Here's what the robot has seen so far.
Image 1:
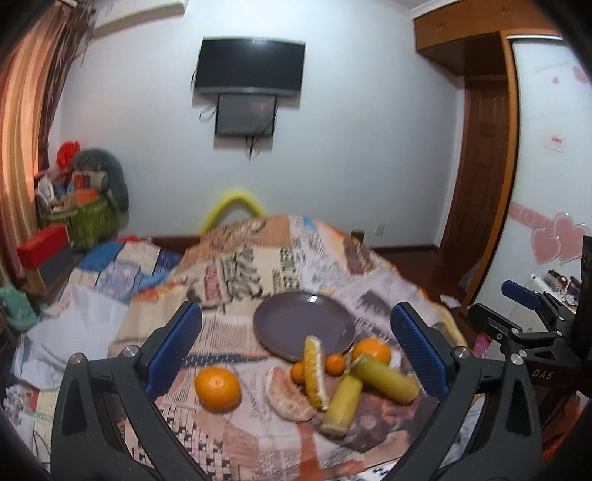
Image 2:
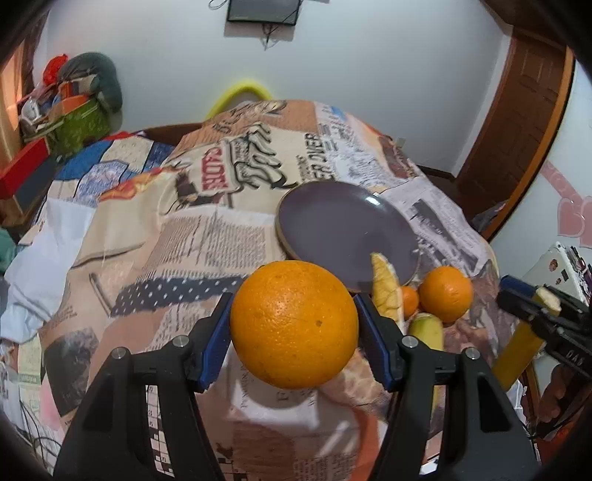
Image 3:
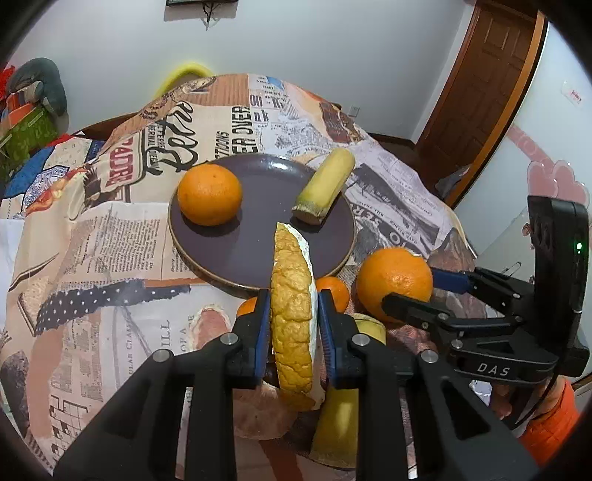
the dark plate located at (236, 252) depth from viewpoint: 201 millimeters
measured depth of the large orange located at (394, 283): 159 millimeters
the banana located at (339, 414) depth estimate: 102 millimeters
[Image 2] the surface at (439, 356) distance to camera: 64 millimeters
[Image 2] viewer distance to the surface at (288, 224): 268 millimeters
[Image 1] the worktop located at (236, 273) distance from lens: 579 millimeters
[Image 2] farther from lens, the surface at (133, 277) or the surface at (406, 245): the surface at (406, 245)
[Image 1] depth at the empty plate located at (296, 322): 429 millimeters
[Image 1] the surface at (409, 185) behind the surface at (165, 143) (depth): 601 millimeters
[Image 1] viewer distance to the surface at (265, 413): 235 millimeters
